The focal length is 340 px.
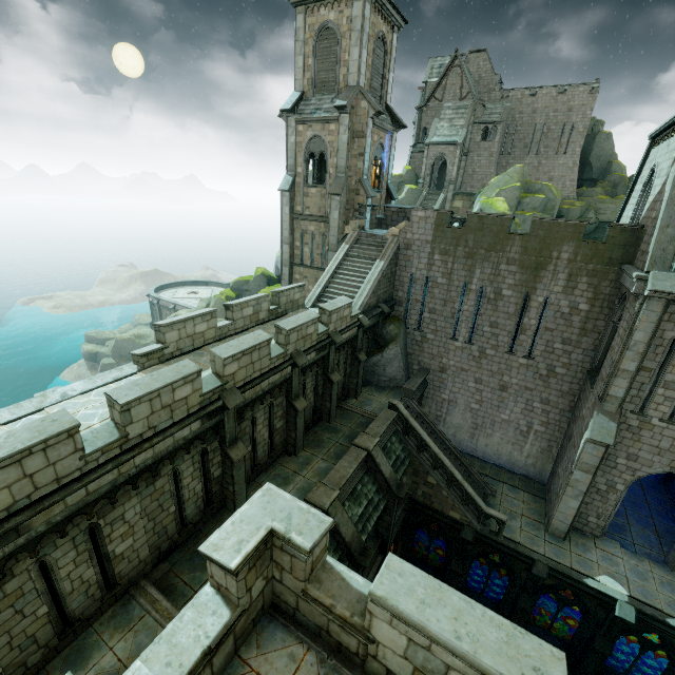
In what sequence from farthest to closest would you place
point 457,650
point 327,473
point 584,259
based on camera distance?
1. point 584,259
2. point 327,473
3. point 457,650

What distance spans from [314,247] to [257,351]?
50.0 ft

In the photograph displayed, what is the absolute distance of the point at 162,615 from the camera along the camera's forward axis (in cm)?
897

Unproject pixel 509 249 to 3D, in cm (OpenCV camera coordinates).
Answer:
(916, -468, 1792)

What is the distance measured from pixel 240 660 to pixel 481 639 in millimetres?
3189

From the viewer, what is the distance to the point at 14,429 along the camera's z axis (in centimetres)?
648

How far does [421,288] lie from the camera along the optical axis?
21.0 m

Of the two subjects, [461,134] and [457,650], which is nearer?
[457,650]

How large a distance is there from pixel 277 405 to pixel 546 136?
5035cm

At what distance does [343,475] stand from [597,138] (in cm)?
6003

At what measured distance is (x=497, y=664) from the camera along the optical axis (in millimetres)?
3404

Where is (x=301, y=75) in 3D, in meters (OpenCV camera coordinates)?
(-2.39, -17.23, 22.19)

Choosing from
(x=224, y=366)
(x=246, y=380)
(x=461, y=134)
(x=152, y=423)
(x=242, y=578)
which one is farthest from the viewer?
(x=461, y=134)

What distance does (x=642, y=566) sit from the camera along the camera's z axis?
1559 cm

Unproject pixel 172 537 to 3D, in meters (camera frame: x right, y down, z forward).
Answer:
(-5.10, 6.17, 10.42)

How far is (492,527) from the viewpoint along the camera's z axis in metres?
17.0

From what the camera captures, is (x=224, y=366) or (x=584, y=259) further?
(x=584, y=259)

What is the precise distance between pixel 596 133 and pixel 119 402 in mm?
64896

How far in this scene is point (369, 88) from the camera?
70.9 feet

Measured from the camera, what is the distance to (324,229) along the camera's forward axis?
78.5ft

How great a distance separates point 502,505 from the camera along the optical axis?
59.9ft

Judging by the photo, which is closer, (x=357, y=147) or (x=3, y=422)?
(x=3, y=422)

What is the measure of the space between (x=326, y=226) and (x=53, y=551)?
70.0 ft
